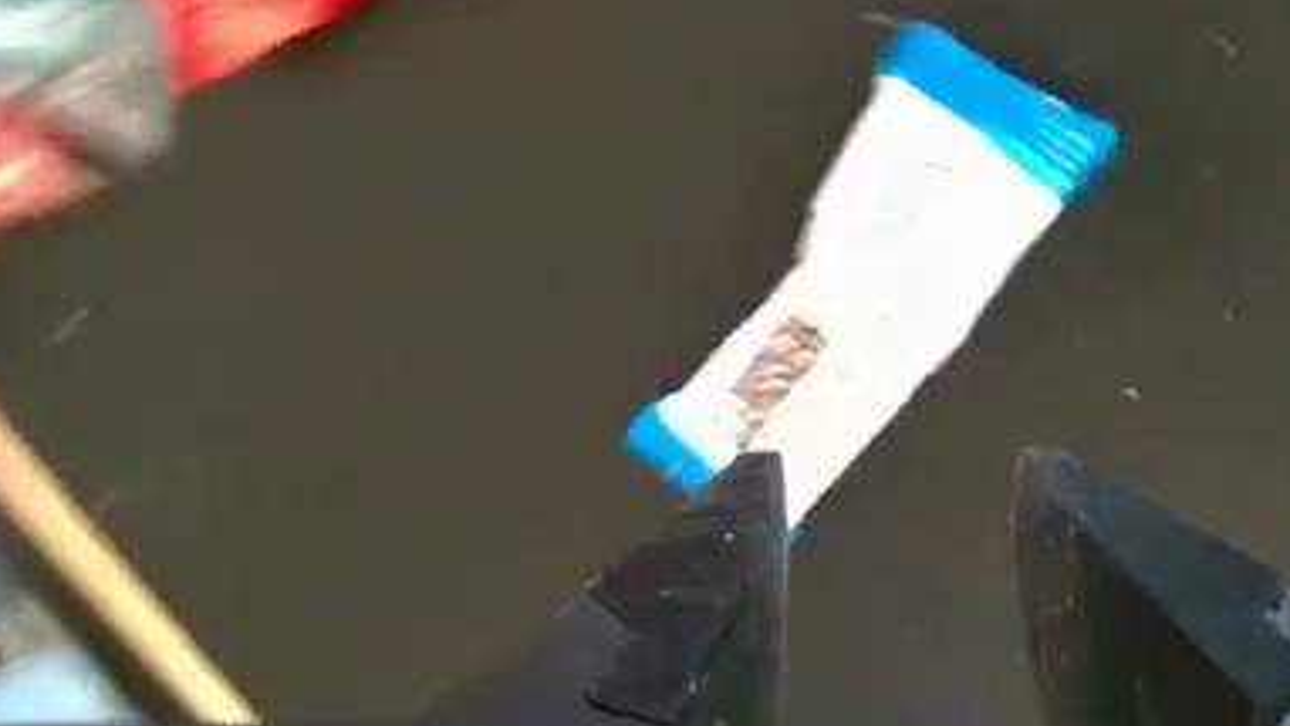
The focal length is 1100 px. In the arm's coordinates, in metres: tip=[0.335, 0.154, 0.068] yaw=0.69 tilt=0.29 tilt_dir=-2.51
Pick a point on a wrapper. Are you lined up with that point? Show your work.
Wrapper: pixel (974, 153)
Where the gripper would land: (1007, 286)
Error right in the picture ~ -0.006 m
Error up in the picture ~ 0.021 m
Picture right, in the arm's axes = (cos(yaw), sin(yaw)) = (cos(0.69), sin(0.69)) = (0.771, 0.637)
Picture up, in the arm's axes = (-sin(yaw), cos(yaw)) = (-0.637, 0.771)
Move = error right * picture right + error up * picture up = -0.006 * (0.771, 0.637) + 0.021 * (-0.637, 0.771) = (-0.018, 0.012) m
Target = tip + move = (0.335, 0.154) + (-0.018, 0.012) = (0.317, 0.166) m
Length of the move = sqrt((-0.018)**2 + 0.012**2) = 0.022 m
Lined up (within 0.02 m)? 0.022 >= 0.02, so no
